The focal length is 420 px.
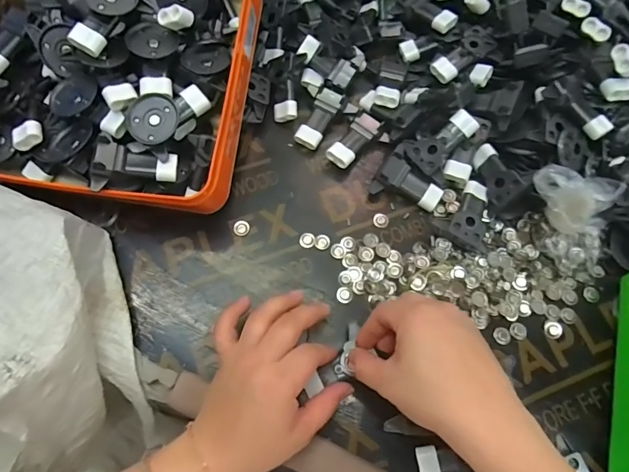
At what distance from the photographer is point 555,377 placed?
1.207ft

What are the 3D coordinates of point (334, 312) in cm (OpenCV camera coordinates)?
(1.8, 6.9, 38.2)

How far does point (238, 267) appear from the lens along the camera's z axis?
391 millimetres

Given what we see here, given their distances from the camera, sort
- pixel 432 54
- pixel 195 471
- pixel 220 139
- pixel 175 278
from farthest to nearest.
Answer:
pixel 432 54
pixel 175 278
pixel 220 139
pixel 195 471

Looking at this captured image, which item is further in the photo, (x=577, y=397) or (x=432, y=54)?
(x=432, y=54)

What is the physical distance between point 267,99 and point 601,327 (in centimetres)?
38.4

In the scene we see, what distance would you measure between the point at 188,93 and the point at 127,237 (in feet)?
0.488

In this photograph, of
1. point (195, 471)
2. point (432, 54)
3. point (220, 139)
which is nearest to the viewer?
point (195, 471)

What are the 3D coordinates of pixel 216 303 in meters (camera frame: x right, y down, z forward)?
(-0.089, 0.060, 0.381)

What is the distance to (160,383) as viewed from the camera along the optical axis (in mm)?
358

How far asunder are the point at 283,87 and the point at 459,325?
29.4cm

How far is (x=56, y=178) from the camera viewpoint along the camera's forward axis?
15.84 inches

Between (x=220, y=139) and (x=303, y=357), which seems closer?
(x=303, y=357)

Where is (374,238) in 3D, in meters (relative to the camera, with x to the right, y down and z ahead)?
(0.057, 0.003, 0.399)

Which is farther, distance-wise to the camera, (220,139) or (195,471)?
(220,139)

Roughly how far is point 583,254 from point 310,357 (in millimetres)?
269

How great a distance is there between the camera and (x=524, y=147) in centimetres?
41.0

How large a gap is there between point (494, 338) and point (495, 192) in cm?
13.4

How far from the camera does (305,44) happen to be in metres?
0.434

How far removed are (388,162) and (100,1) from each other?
0.280 metres

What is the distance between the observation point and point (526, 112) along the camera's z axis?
16.41 inches

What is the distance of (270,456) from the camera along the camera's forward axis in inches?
11.53

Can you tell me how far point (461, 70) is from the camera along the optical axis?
1.455ft
